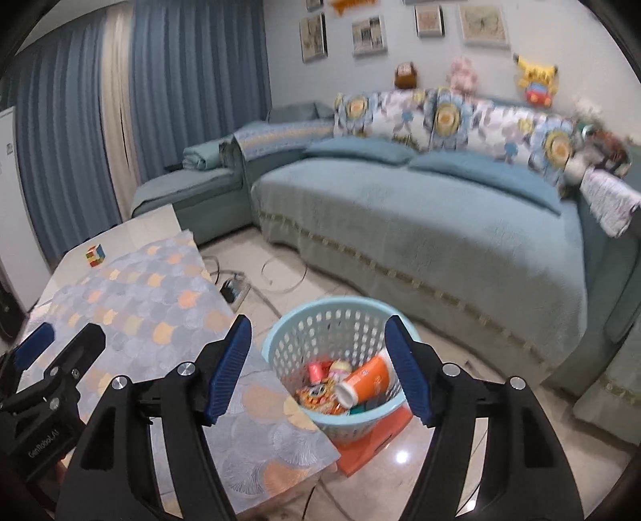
Distance of the orange tube @ (x=367, y=381) from the lens?
1. 8.4 cm
2. 18.4 cm
3. 40.3 cm
4. 3.9 cm
Answer: 3
How far is the printed snack wrapper @ (x=317, y=395) to pixel (x=266, y=65)?
1. 441.8 cm
2. 294.4 cm
3. 196.1 cm
4. 130.7 cm
Answer: 2
What depth does the camera see the sofa @ (x=441, y=241) at?
1. 31.0 cm
2. 59.9 cm
Answer: 2
Give me the range from the camera to the basket @ (x=297, y=341).
1. 48.8 cm
2. 103.4 cm
Answer: 1
Which is the far one, the cloth @ (x=152, y=305) or the power strip @ (x=236, y=291)?
1. the power strip
2. the cloth
Answer: 1
Tell me the distance between the camera and pixel (x=143, y=212).
1. 73.5 cm
2. 106.3 cm
Answer: 2
How far would I have to move to get from the power strip @ (x=236, y=291) to the cloth @ (x=152, y=305) in a straight line?
1. 60.2 cm
2. 31.5 cm
3. 115.2 cm
Answer: 1
How far does the red can @ (x=315, y=371) lie from the point of view of this shot?
1. 32.2 cm
2. 51.0 cm
Answer: 2
